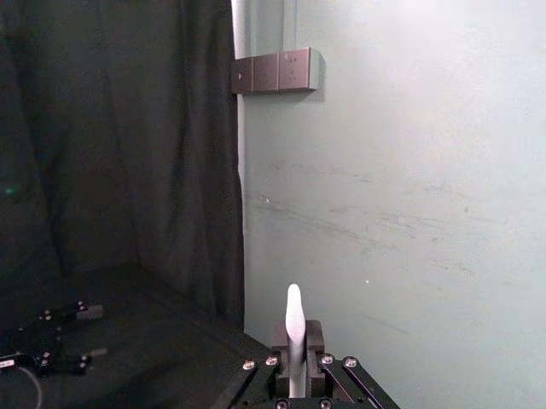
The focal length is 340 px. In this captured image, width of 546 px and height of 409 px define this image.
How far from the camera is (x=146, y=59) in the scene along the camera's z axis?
83.0 centimetres

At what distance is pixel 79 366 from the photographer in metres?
0.42

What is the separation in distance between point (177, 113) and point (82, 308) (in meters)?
0.57

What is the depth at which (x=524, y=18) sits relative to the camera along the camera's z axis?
1.711ft

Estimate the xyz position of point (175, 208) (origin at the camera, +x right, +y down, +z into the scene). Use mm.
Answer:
(-278, 9, 962)

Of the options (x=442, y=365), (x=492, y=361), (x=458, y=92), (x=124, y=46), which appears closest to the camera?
(x=458, y=92)

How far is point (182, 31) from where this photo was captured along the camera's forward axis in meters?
0.85

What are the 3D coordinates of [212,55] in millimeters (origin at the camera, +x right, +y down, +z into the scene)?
(-162, -401, 897)

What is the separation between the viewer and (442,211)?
2.140ft

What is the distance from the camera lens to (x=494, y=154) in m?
0.58

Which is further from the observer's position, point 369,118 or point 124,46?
point 124,46

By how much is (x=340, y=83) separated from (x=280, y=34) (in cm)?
21.8

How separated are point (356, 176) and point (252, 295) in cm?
53.3

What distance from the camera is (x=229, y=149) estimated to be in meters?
0.96

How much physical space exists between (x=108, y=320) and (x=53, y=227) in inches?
12.07

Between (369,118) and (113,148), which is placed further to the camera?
(113,148)

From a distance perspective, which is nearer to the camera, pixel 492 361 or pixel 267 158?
pixel 492 361

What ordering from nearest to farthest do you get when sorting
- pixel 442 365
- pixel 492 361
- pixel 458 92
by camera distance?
pixel 458 92 → pixel 492 361 → pixel 442 365

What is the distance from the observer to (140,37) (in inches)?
31.91

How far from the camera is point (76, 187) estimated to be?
0.83m

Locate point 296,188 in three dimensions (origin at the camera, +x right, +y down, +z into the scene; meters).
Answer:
(0.063, -0.043, 0.881)

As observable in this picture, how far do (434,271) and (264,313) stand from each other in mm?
551

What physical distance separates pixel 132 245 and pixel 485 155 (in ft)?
2.87
